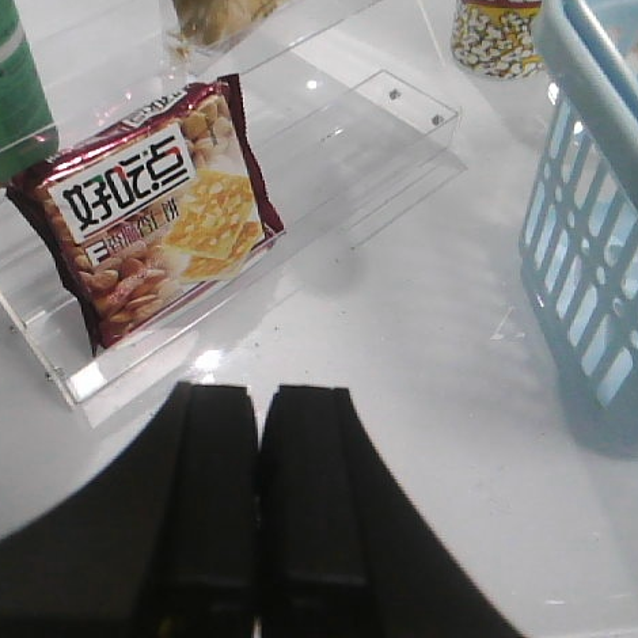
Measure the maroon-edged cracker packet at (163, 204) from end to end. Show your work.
Real size: about 13.5 cm
Endpoints: (56, 264), (252, 156)
Apparent size = sqrt((252 - 56)^2 + (264 - 156)^2) = 224 px
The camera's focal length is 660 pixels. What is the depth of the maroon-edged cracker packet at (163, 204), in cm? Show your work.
Depth = focal length * real size / apparent size = 660 * 13.5 / 224 = 39.8 cm
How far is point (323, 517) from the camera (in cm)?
8.0
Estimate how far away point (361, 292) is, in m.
0.439
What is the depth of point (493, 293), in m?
0.434
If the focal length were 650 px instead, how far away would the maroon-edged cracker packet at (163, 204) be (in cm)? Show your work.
Depth = focal length * real size / apparent size = 650 * 13.5 / 224 = 39.2 cm
